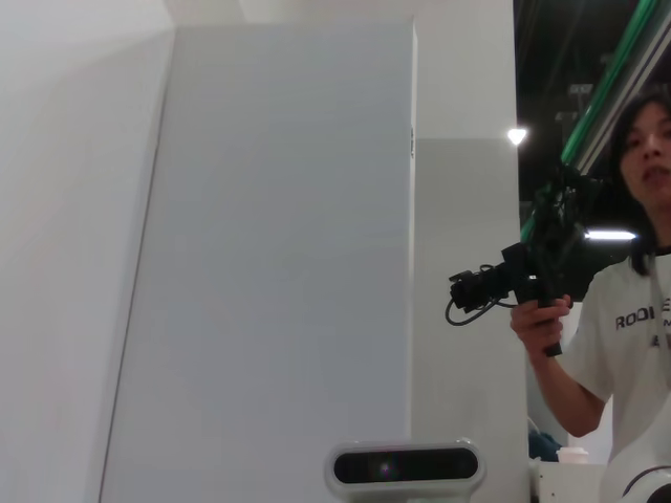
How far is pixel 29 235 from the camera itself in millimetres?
659

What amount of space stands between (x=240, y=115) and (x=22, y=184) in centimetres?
40.0

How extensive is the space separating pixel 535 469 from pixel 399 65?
1220 mm

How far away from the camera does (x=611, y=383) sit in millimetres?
1146

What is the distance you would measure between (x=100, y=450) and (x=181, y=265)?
0.261 m

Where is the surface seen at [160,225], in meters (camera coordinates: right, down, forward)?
(-0.243, -0.042, 0.927)

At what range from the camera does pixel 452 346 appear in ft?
6.177

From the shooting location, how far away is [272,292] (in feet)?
2.881

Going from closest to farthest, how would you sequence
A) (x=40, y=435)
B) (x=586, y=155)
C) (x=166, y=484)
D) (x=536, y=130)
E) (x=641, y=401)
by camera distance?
(x=40, y=435), (x=166, y=484), (x=641, y=401), (x=586, y=155), (x=536, y=130)

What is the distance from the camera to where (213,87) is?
39.39 inches

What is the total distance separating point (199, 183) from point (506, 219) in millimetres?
1293

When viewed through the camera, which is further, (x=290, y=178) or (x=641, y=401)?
(x=641, y=401)

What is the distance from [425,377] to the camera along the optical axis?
186.1 cm

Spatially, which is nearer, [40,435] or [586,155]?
[40,435]

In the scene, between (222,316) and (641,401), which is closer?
(222,316)

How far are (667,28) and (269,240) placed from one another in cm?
317.8

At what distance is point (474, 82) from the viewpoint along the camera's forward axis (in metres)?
2.175

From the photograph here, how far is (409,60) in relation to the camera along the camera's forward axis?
0.985m

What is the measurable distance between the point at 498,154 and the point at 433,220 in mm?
309

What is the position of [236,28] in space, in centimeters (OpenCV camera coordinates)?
(-14.9, -36.6, 104.0)

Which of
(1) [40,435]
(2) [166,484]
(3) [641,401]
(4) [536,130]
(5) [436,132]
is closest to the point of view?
(1) [40,435]

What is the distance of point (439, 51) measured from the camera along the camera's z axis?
2.233 metres

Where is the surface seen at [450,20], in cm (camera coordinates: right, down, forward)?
(42.9, -82.8, 227.1)
